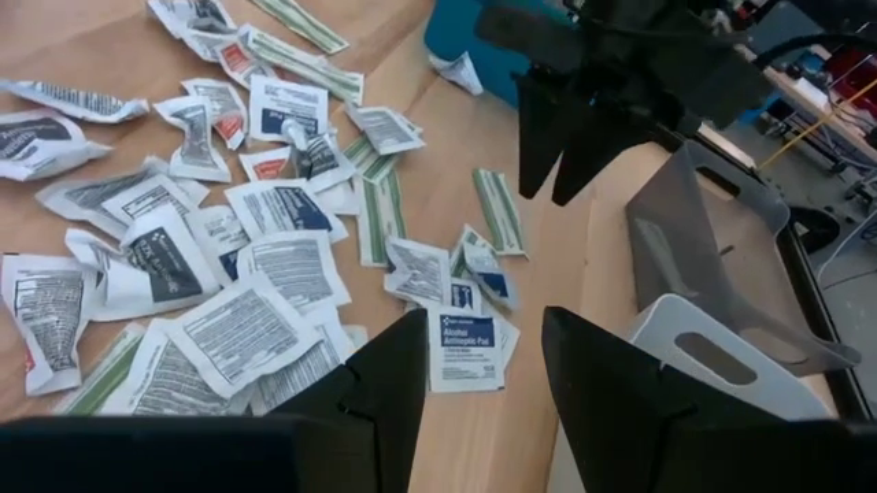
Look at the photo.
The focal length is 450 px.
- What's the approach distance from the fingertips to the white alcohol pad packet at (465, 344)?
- roughly 0.129m
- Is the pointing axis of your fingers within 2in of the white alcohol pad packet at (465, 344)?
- nope
